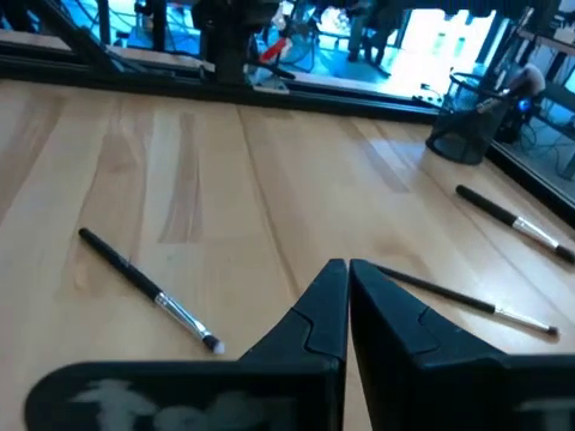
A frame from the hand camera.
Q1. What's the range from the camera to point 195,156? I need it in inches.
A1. 15.3 inches

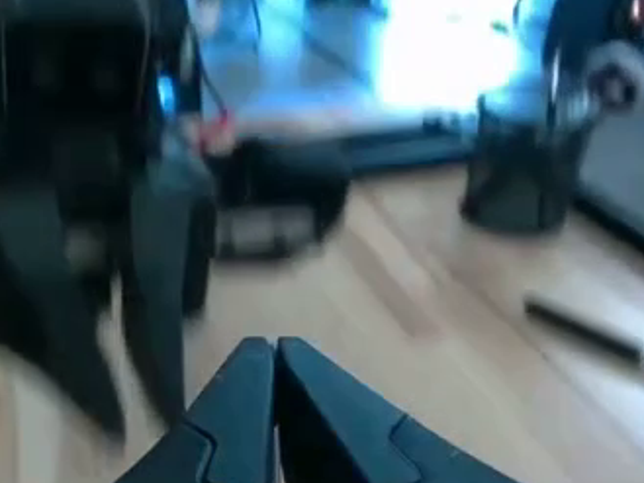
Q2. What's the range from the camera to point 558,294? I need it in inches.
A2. 18.2 inches

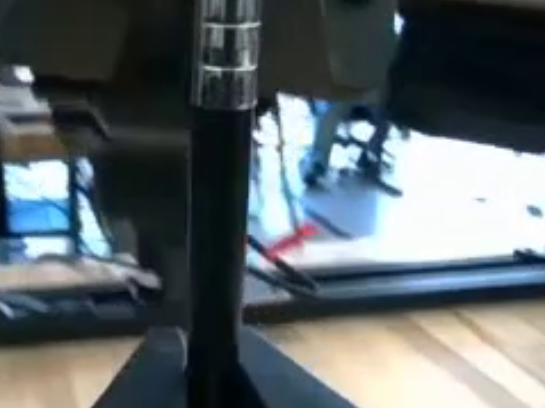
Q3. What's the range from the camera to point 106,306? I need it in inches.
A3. 20.6 inches

